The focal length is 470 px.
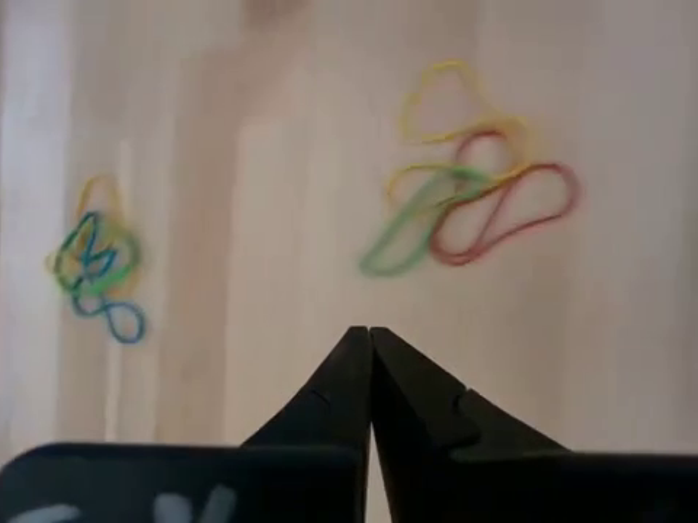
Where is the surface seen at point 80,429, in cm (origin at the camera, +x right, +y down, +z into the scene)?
(-19.0, 11.9, 31.6)

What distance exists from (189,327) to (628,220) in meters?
0.25

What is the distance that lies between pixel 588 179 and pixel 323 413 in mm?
215

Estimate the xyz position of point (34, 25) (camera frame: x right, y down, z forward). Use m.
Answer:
(-0.240, -0.181, 0.339)

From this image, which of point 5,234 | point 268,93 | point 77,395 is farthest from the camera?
point 5,234

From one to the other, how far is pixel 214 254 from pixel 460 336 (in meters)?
0.15

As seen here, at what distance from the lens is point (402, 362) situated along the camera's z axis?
86 millimetres

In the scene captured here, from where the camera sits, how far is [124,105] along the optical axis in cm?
31.3

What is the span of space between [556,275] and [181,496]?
0.23m

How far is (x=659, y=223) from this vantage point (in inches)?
8.93

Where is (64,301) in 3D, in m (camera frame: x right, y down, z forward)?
(-0.206, 0.029, 0.323)

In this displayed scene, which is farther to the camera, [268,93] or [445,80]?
[268,93]

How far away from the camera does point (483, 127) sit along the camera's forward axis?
0.25 metres

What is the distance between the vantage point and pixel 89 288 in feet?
1.04

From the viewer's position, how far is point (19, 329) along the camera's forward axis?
13.18 inches

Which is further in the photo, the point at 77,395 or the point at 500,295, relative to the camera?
the point at 77,395

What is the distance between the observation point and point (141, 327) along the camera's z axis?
0.30 m

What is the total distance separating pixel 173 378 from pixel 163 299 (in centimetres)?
5.1

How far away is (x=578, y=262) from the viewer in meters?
0.24

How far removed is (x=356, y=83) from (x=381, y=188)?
6.2 cm

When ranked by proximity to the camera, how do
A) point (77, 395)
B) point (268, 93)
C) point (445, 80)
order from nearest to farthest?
1. point (445, 80)
2. point (268, 93)
3. point (77, 395)

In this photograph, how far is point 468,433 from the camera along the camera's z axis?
61mm

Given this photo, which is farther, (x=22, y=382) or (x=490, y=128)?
(x=22, y=382)
